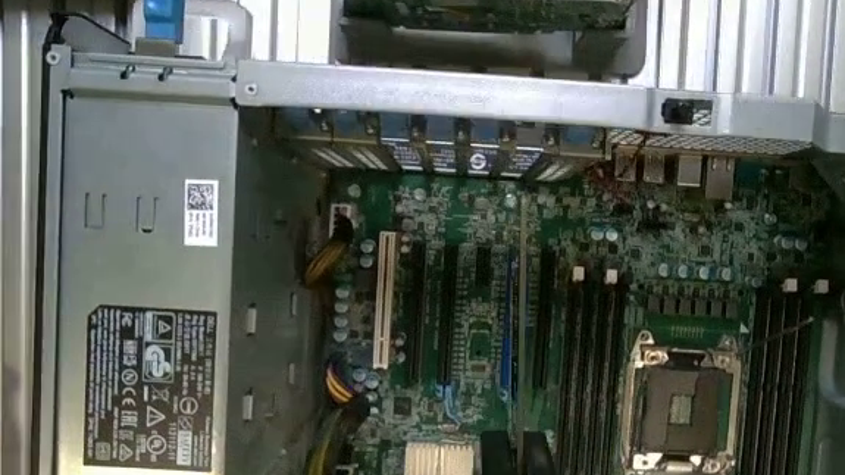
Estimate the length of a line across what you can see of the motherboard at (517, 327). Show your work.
Actual span ≈ 31.3 cm
Endpoints: (330, 324), (811, 334)
Span in the image = √((811 − 330)² + (334 − 324)²) = 481 px
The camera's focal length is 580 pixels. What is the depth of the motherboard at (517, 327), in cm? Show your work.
Depth = focal length × actual span ÷ span in the image = 580 × 31.3 ÷ 481 = 37.7 cm
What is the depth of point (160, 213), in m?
0.222
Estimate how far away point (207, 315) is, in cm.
22.4
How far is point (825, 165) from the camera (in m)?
0.316
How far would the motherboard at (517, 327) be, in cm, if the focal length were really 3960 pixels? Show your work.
Depth = focal length × actual span ÷ span in the image = 3960 × 31.3 ÷ 481 = 257.7 cm
